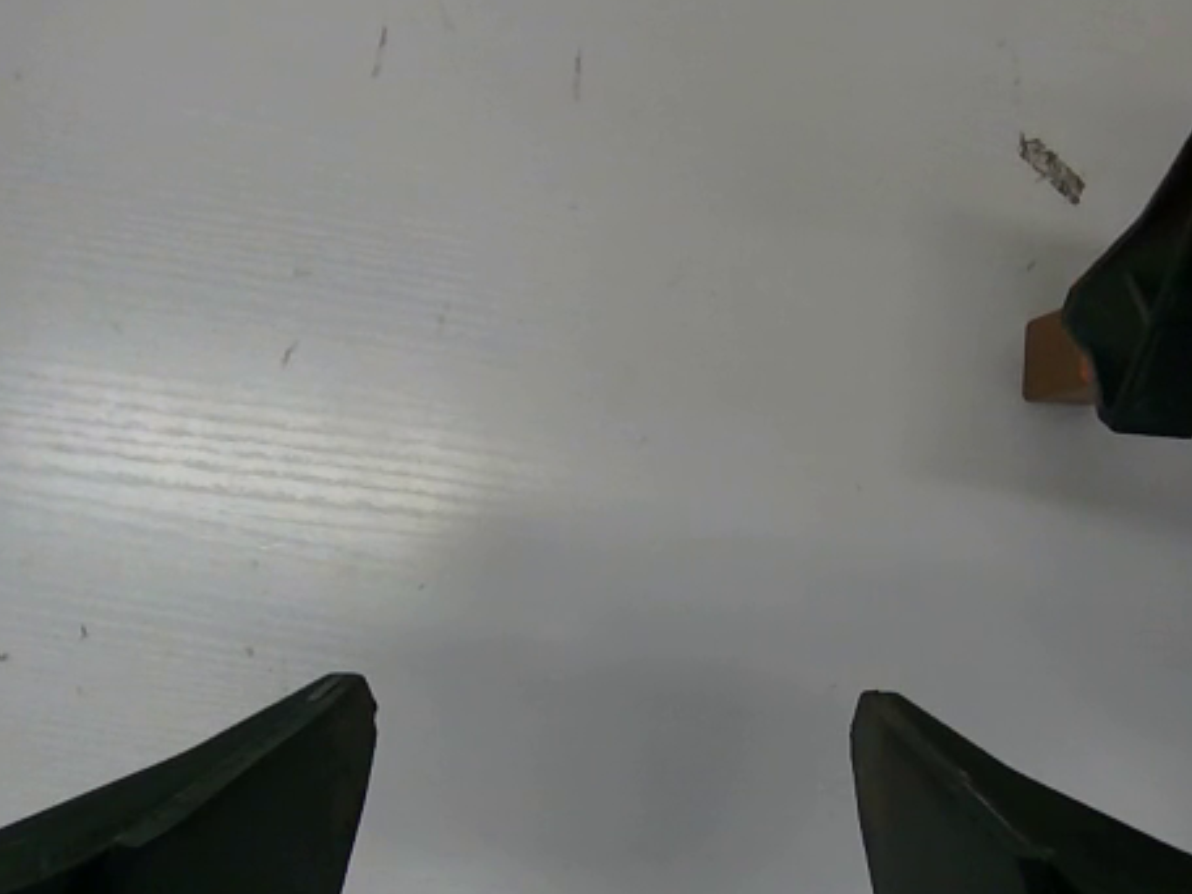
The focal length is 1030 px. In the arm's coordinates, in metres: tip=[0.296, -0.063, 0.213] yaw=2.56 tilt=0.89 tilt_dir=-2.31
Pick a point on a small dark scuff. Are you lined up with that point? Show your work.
Small dark scuff: pixel (1033, 150)
Spot straight below the gripper: (521, 631)
Gap right in the picture ≈ 0.184 m
Gap up in the picture ≈ 0.175 m
Picture right, in the arm's axes = (cos(yaw), sin(yaw)) = (cos(2.56), sin(2.56)) = (-0.836, 0.549)
Picture up, in the arm's axes = (-sin(yaw), cos(yaw)) = (-0.549, -0.836)
Move = gap right × picture right + gap up × picture up = 0.184 × (-0.836, 0.549) + 0.175 × (-0.549, -0.836) = (-0.250, -0.045) m
New position = tip + move = (0.296, -0.063) + (-0.250, -0.045) = (0.046, -0.108) m
Distance to move = √((-0.250)² + (-0.045)²) = 0.254 m
Lined up (within 0.02 m)? 0.254 ≥ 0.02, so no
